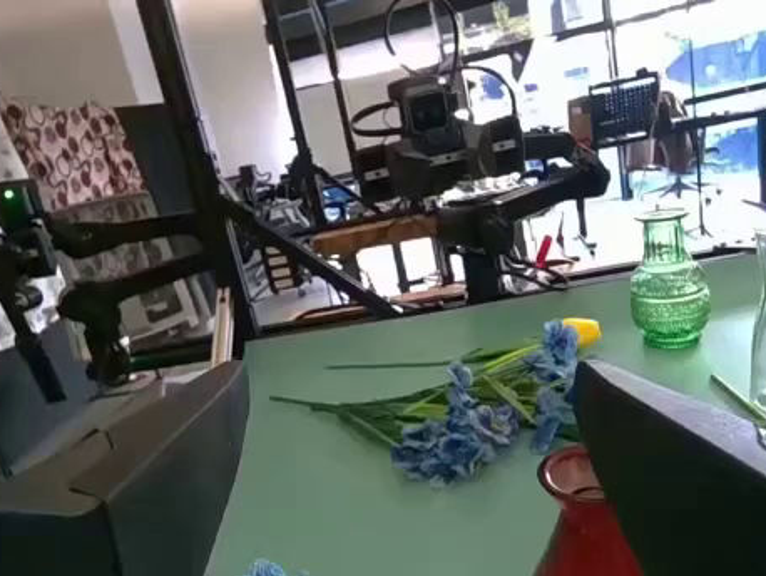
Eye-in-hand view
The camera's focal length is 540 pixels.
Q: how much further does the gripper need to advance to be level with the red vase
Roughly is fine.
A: around 8 centimetres
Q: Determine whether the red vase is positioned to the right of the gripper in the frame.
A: yes
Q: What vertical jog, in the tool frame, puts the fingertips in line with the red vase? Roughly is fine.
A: down 14 centimetres
